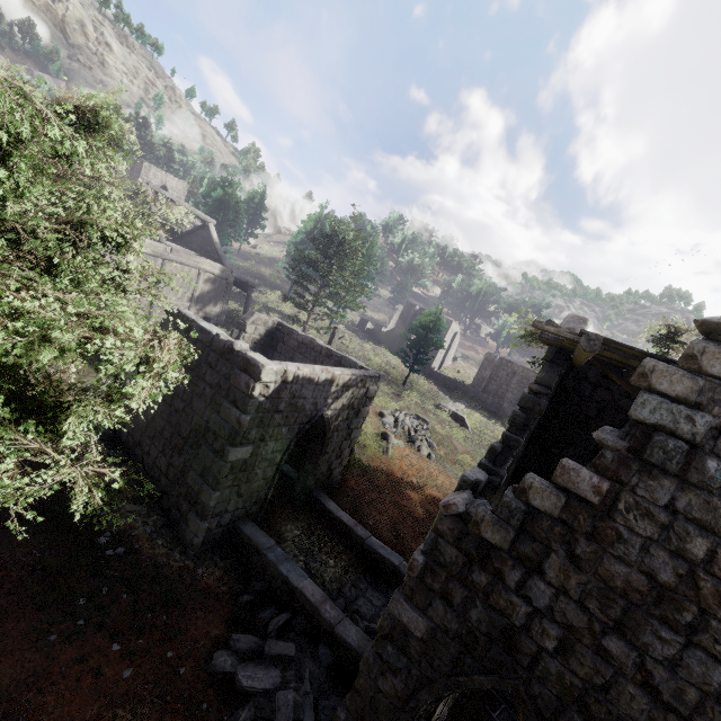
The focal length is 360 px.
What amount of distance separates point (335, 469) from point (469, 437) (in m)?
18.0

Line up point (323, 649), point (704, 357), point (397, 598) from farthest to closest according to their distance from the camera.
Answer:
1. point (323, 649)
2. point (397, 598)
3. point (704, 357)

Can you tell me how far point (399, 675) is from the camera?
19.5 ft

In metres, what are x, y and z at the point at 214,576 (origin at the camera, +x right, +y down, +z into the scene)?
(-3.59, 5.31, 8.87)

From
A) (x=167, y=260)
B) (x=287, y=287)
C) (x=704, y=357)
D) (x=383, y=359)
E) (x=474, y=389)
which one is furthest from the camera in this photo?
(x=287, y=287)

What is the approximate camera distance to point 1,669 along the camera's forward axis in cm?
558

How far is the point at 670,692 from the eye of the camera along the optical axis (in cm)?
424

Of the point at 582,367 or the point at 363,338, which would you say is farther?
the point at 363,338

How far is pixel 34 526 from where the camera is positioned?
7.54 m

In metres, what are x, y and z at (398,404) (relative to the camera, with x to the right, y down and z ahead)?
(2.86, 3.37, 27.33)

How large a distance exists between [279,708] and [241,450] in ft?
16.2

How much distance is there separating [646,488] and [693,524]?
0.55 metres

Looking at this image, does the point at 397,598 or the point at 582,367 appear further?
the point at 582,367

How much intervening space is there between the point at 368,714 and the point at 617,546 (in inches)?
200

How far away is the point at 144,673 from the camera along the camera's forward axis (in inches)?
252

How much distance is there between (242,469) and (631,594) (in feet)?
25.7

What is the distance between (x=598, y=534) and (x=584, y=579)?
0.64 metres

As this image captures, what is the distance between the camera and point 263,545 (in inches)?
361

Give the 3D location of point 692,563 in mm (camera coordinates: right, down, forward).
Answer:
(3897, 2388, 4234)

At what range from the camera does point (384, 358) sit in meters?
37.2

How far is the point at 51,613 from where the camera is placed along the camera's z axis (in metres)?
6.51

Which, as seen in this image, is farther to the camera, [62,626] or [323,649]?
[323,649]

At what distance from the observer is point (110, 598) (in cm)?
718
